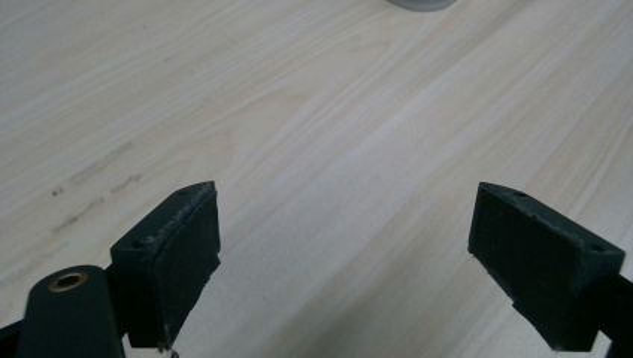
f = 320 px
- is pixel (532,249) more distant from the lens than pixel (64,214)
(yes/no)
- No.
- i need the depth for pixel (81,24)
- 0.272 metres.
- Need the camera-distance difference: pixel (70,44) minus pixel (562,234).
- 0.191 metres.
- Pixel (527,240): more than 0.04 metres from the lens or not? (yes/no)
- Yes.
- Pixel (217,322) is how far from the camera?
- 0.142 metres.
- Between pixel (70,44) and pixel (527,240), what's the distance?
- 0.330 metres.
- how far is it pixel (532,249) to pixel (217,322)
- 0.124 metres.
